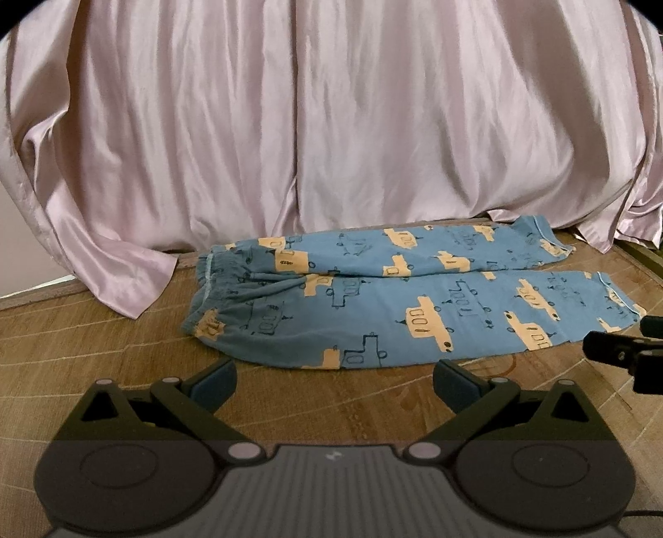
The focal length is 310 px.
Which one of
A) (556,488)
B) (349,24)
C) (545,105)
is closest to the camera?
(556,488)

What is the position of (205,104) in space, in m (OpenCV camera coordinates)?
(-0.201, -0.270, 0.388)

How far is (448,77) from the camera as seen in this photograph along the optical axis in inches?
17.10

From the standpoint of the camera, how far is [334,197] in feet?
1.65

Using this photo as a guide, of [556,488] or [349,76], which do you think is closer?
[556,488]

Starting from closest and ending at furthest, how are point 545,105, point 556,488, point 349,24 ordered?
point 556,488, point 349,24, point 545,105

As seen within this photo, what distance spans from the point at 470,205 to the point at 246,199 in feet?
1.36

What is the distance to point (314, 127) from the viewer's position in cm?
43.3

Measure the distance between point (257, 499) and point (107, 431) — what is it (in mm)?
42

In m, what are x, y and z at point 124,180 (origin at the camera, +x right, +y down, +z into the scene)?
(-0.311, -0.147, 0.358)

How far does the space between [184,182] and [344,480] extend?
487mm

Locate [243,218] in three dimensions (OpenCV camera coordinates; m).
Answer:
(-0.151, -0.100, 0.479)

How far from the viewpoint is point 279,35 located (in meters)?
0.34

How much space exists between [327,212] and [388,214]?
11.8 cm

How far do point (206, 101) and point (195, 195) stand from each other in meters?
0.15

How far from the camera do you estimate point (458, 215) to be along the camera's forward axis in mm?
567

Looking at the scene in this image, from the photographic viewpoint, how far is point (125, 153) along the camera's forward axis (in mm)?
345

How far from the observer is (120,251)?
35.0cm

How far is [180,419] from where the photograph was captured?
0.07m

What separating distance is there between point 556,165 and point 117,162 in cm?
76.1

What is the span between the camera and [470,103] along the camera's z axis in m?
0.45

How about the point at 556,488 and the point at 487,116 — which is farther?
the point at 487,116

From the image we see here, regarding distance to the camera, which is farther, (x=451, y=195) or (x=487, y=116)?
(x=451, y=195)
